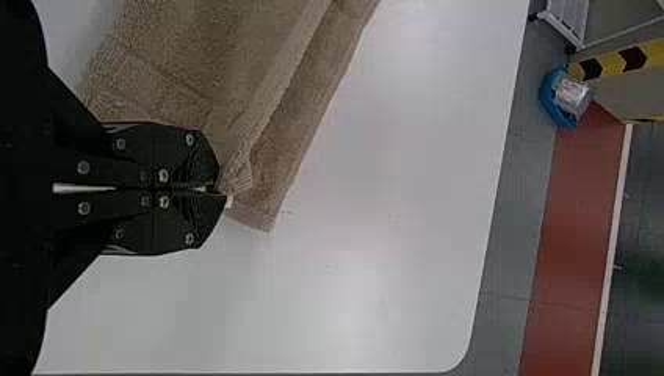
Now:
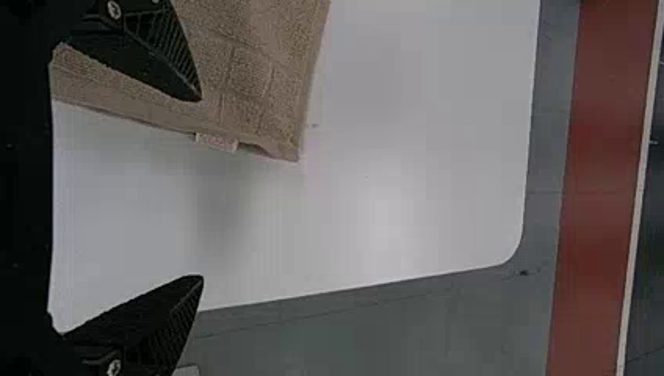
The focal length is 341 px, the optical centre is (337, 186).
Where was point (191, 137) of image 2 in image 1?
moved
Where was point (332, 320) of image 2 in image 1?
out of view
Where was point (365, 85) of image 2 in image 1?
[343, 184]
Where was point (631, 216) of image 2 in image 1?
[595, 338]
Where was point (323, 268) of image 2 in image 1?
[270, 348]
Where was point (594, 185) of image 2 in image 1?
[560, 299]
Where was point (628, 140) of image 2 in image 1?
[594, 260]
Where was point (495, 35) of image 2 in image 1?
[465, 159]
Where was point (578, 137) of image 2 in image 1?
[548, 249]
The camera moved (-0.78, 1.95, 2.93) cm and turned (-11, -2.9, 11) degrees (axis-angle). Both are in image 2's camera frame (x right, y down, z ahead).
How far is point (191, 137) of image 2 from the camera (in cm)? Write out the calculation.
Match in image 1: it moved, so can't triangulate
Depth by eye ≈ 22.2 cm
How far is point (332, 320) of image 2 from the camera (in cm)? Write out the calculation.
Match in image 1: out of view, so can't triangulate
Depth by eye ≈ 124.4 cm
